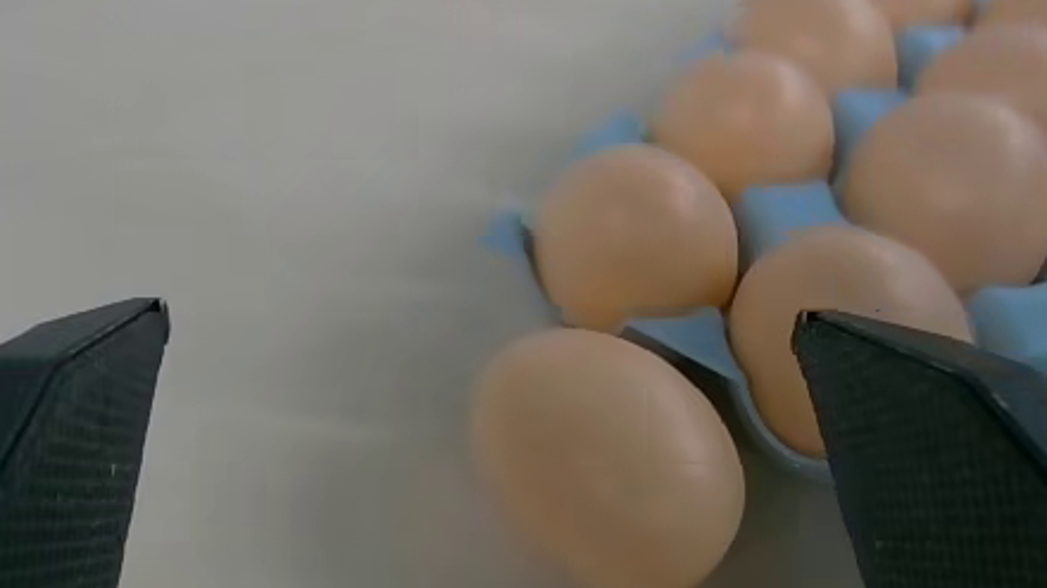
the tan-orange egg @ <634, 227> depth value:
17 cm
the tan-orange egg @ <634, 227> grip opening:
4 cm
